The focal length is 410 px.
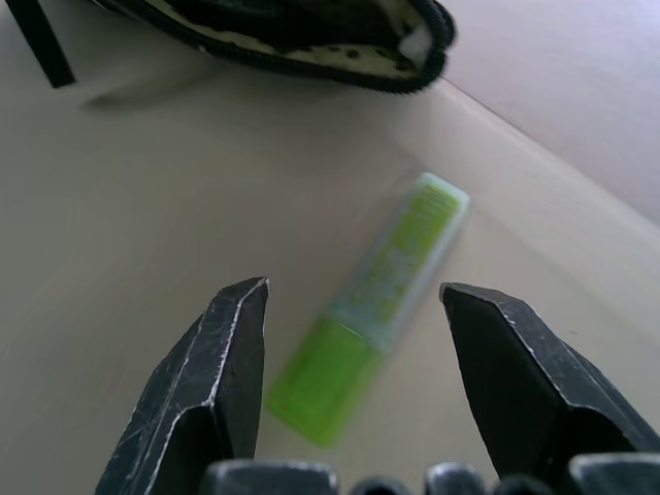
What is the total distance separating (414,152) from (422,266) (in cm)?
5.3

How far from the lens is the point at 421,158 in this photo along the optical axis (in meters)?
0.172

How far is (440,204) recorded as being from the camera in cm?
16.3

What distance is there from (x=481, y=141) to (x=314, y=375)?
0.405ft

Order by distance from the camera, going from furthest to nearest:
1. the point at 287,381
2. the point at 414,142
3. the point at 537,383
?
1. the point at 414,142
2. the point at 287,381
3. the point at 537,383

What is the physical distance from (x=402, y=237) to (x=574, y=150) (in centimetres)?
9.5

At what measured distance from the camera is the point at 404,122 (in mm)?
179

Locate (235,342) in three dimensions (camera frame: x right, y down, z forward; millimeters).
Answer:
(-15, 16, 69)

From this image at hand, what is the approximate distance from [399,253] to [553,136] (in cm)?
9.7

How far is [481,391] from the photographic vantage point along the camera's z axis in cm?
8.0

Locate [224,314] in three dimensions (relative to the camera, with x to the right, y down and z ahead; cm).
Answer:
(-1.8, 1.2, 7.4)

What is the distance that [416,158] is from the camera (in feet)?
0.562

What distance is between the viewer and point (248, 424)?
70mm

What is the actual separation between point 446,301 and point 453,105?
0.391 feet

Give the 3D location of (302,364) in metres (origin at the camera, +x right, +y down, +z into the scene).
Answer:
(-0.007, 0.036, 0.128)

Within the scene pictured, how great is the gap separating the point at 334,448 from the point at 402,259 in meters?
0.068

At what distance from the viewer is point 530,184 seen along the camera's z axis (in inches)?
6.68

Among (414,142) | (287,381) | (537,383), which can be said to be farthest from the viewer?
(414,142)

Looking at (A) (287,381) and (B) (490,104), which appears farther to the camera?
(B) (490,104)

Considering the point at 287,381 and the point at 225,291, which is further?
the point at 287,381

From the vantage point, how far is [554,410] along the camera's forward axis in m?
0.060

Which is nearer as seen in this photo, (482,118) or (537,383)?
(537,383)

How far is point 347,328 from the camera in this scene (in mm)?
135
